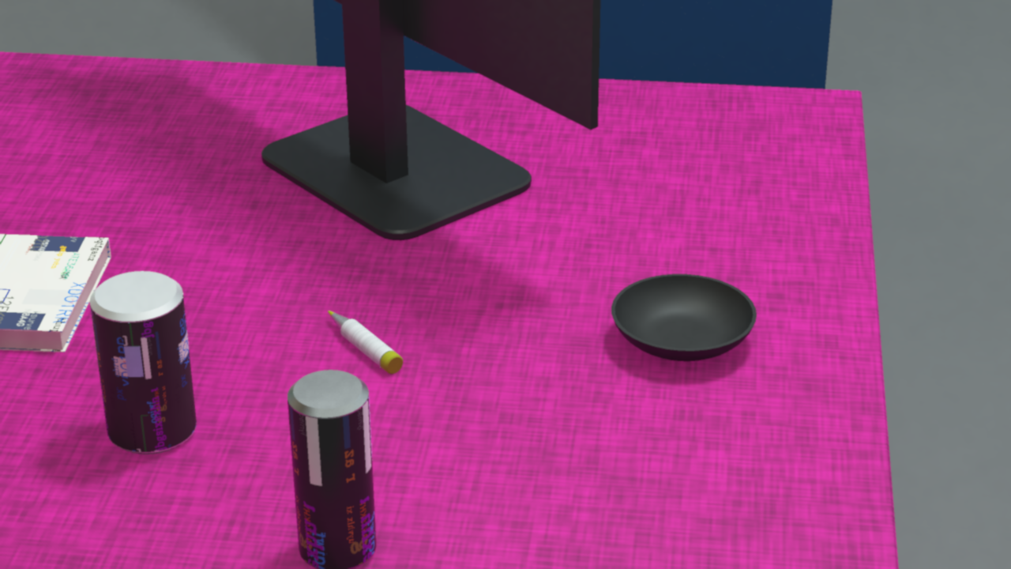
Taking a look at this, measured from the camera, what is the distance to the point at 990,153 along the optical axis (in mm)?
3203

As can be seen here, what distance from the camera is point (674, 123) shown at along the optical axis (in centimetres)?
191.9

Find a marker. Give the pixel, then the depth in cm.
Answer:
(368, 344), 156.2 cm

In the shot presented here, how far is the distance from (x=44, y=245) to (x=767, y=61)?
175.3 centimetres

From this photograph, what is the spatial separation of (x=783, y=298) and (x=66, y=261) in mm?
597

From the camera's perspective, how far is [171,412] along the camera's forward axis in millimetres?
1447

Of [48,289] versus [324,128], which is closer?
[48,289]

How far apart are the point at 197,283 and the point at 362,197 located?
7.25 inches

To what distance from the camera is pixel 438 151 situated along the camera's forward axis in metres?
1.851

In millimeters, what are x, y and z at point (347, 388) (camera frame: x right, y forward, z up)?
(-103, 1297, -68)

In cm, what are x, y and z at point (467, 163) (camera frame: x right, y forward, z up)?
(-3.5, 183.1, 11.1)

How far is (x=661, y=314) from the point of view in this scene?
161.3cm

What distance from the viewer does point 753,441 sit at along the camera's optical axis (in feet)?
4.830

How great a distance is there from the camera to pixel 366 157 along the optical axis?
71.24 inches

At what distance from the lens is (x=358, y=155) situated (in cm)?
181.8

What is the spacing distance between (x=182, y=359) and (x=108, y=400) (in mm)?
62

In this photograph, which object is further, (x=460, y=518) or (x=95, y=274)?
(x=95, y=274)

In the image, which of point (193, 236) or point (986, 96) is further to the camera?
point (986, 96)
